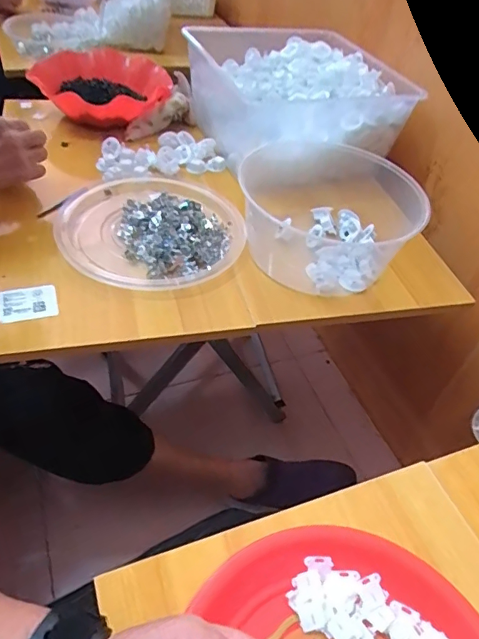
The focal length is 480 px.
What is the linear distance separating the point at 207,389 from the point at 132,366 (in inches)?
8.64

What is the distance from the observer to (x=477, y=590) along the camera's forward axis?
37.4 cm

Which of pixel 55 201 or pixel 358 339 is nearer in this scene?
pixel 55 201

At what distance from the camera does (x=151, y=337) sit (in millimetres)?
511

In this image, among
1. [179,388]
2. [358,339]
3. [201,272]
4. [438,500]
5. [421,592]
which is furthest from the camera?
[179,388]

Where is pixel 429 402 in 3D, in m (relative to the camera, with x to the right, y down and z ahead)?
(0.351, 0.153, 0.894)

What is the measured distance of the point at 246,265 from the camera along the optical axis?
61.7cm

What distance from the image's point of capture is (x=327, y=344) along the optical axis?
1.183 m

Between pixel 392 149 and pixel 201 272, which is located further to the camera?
pixel 392 149

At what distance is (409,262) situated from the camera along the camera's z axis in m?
0.625

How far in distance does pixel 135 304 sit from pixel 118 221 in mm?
154

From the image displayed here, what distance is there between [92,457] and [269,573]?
15.30 inches

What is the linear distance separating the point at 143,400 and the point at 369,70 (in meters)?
0.683

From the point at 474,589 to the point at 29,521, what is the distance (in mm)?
767

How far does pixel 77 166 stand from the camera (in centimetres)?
82.7

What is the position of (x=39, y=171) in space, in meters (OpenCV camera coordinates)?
(-0.258, -0.192, 0.624)

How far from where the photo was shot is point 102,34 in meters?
1.196

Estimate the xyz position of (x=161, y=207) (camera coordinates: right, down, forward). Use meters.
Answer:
(-0.107, -0.153, 0.661)

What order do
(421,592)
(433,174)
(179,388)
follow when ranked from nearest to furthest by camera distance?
(421,592) → (433,174) → (179,388)

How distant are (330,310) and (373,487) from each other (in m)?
0.224

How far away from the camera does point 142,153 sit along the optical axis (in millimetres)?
770

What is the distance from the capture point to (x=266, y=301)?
1.891 feet

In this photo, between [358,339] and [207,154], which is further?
[358,339]
